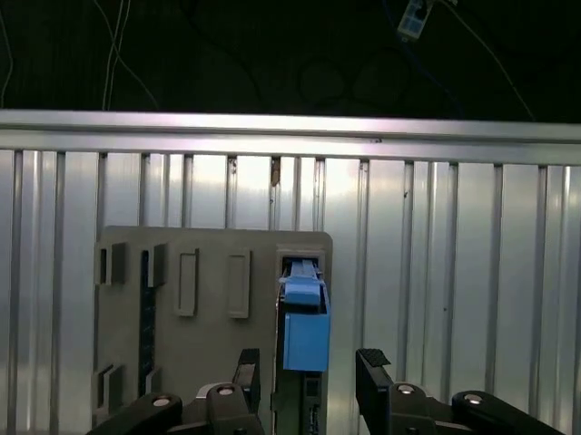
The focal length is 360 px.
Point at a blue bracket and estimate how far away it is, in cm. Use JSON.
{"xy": [307, 310], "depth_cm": 16.7}
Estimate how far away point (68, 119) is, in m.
0.327
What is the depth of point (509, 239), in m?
0.320
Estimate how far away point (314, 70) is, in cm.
105.4
